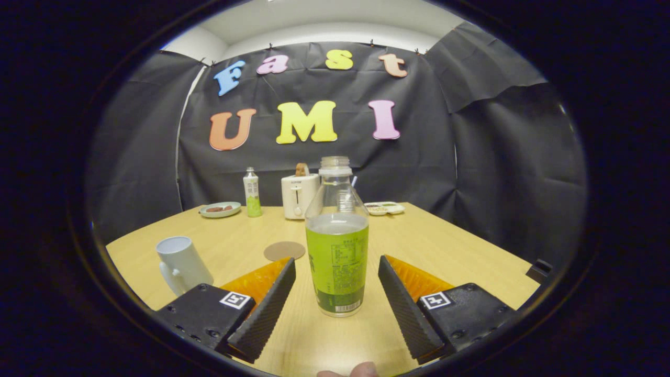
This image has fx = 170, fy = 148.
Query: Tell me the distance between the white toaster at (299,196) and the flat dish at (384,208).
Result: 324mm
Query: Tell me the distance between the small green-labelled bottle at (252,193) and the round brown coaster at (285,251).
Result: 352mm
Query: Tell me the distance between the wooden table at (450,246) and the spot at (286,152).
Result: 850mm
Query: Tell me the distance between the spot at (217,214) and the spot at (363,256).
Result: 669mm
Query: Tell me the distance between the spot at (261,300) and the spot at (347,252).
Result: 83mm
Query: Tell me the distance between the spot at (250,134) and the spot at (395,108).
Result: 849mm
